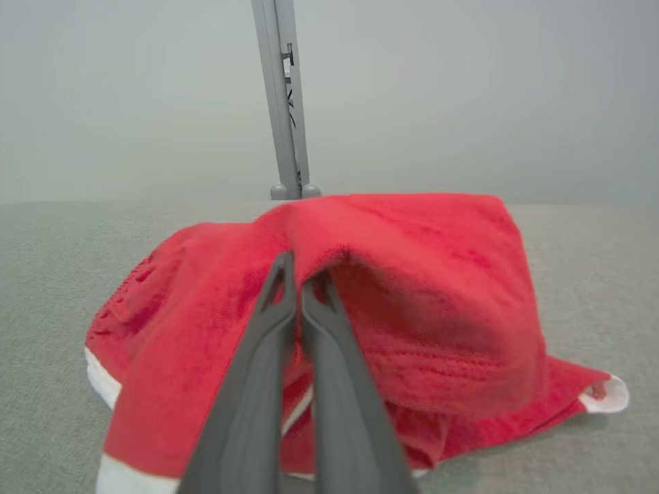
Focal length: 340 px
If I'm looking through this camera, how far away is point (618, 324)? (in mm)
Looks like 223 mm.
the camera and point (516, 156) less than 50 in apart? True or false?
true
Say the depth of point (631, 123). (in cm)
52.8 cm from the camera.
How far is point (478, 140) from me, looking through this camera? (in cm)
It's 58.3 cm away.
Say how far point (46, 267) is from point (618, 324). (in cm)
Just about 46.4 cm.
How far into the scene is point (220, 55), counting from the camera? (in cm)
I'd say 56.6 cm.
